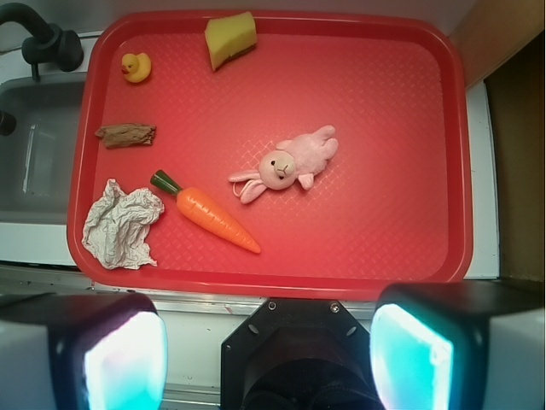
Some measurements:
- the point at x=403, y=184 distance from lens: 0.299 meters
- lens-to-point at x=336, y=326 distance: 0.269 meters
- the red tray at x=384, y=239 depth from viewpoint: 0.294 meters
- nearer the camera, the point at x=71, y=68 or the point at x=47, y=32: The point at x=47, y=32
